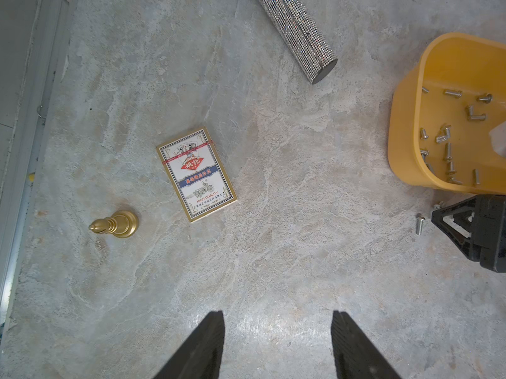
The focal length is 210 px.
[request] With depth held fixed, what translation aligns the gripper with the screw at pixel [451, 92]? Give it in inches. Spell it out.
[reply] Right: nine inches, up: three inches.
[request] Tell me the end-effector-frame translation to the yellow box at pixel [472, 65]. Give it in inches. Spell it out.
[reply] Right: nine inches, up: four inches, forward: ten inches.
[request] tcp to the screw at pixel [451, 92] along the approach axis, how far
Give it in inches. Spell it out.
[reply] Ten inches.
